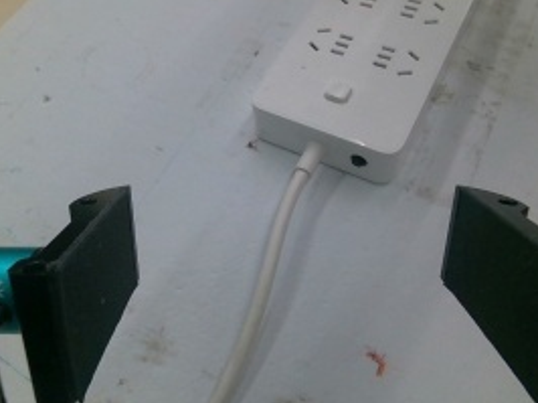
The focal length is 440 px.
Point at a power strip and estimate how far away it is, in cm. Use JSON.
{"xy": [340, 96], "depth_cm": 23.1}
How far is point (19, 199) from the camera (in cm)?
27.0
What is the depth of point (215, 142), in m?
0.268
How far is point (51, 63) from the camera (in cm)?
32.2
